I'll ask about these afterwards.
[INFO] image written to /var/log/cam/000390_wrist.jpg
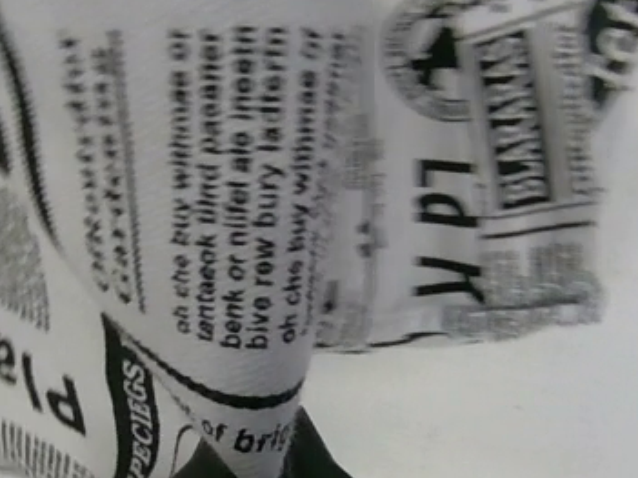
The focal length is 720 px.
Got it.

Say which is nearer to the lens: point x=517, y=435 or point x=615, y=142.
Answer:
point x=615, y=142
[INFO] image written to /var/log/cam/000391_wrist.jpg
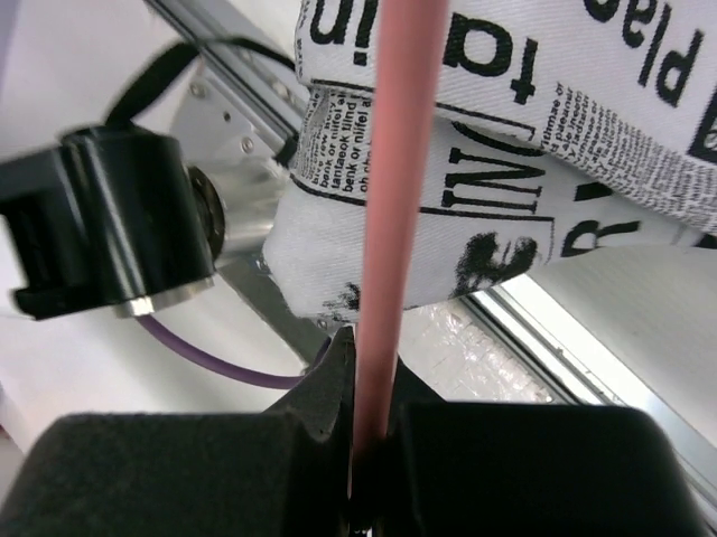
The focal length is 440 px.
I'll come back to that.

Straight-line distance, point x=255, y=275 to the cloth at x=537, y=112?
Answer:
277 mm
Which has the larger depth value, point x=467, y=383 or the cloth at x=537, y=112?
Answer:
point x=467, y=383
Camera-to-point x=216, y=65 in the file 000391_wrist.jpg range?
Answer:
307 mm
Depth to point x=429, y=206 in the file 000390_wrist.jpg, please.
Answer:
311 mm
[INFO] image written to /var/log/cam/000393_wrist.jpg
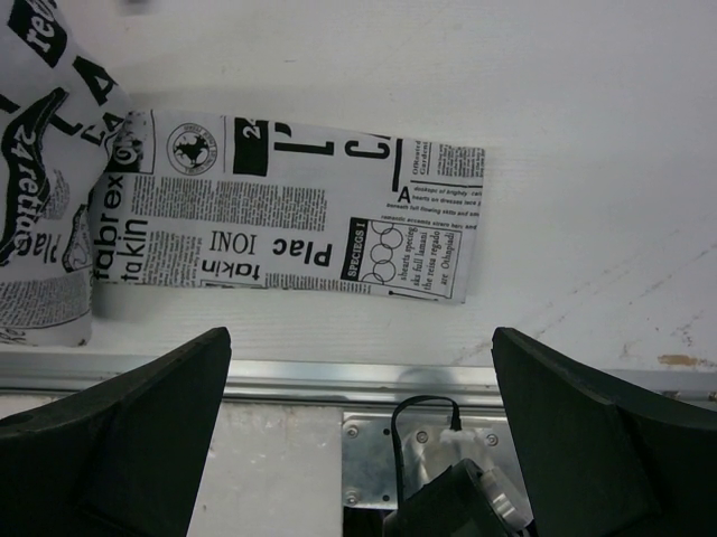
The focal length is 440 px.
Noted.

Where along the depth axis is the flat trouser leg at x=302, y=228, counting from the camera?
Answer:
389 mm
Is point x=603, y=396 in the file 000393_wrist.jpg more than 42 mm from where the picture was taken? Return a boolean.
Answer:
true
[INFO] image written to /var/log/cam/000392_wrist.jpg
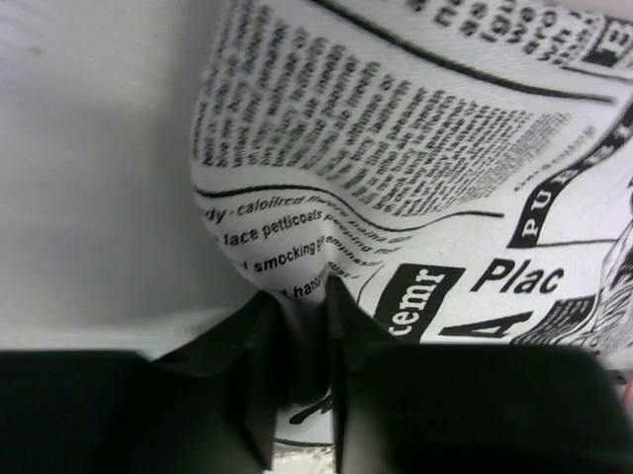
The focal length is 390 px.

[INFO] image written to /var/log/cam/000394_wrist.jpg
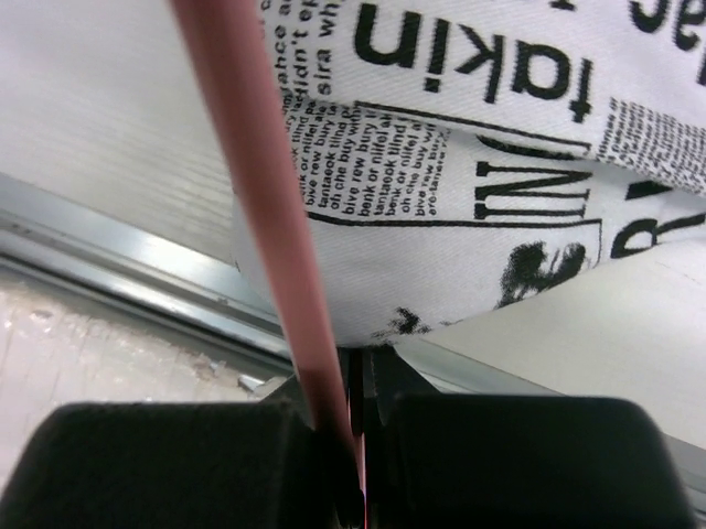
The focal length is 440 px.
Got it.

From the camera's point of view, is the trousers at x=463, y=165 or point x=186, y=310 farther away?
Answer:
point x=186, y=310
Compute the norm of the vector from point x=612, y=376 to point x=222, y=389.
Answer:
182 mm
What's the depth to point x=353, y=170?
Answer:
107 mm
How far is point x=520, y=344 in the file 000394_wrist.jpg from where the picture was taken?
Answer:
198 mm
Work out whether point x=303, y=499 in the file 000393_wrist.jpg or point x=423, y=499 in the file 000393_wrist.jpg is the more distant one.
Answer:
point x=303, y=499 in the file 000393_wrist.jpg
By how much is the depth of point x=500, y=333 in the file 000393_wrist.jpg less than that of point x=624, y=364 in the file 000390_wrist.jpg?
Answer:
198 mm
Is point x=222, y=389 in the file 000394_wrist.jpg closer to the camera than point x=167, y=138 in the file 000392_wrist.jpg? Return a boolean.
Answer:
false
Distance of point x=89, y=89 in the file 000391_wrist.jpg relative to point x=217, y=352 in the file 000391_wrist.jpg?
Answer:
253 mm
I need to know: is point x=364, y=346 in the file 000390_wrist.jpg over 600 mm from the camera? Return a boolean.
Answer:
false
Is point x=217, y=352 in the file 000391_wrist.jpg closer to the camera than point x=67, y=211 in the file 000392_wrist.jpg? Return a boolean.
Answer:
false
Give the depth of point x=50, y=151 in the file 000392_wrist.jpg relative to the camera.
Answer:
90 mm
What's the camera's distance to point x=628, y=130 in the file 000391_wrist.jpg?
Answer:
111 mm
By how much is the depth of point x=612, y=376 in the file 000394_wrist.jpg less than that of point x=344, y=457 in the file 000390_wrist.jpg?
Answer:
153 mm
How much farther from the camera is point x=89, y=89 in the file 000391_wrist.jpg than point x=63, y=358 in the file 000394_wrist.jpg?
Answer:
189 mm
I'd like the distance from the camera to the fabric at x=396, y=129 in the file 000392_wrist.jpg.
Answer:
97 mm
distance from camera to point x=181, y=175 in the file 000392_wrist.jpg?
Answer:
107 mm
